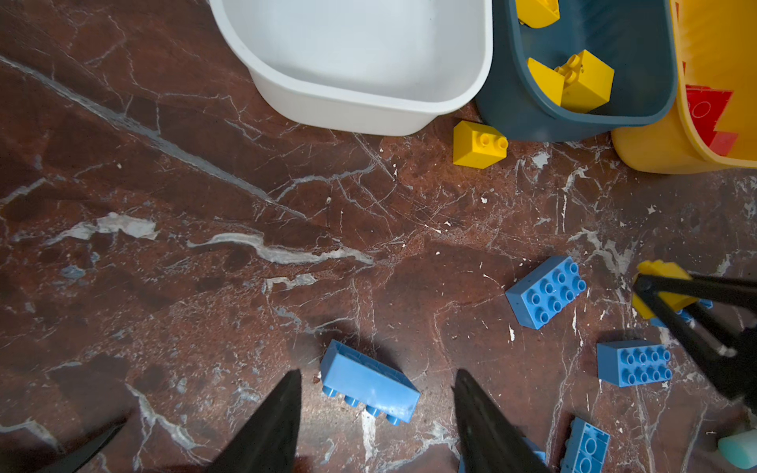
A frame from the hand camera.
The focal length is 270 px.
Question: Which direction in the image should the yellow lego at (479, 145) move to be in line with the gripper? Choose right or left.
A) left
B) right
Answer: A

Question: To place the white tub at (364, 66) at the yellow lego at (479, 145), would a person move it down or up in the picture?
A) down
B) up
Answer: A

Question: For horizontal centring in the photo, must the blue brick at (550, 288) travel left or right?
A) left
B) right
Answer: A

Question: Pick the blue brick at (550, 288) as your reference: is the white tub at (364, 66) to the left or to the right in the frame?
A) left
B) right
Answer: A

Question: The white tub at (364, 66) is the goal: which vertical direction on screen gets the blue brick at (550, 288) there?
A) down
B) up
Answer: B

